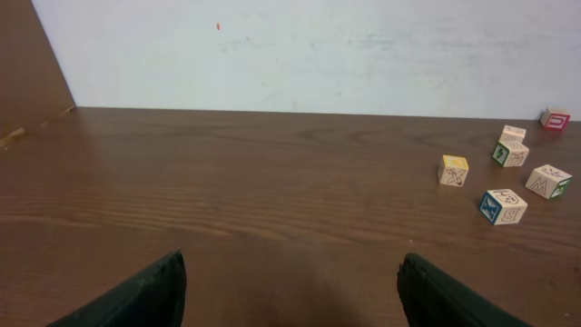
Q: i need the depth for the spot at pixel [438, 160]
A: It's 0.455 m away.
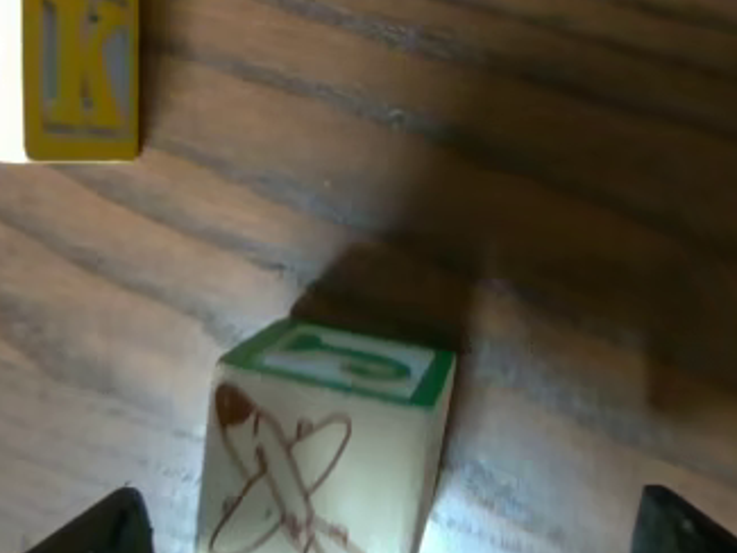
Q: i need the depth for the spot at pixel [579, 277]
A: It's 0.112 m away.
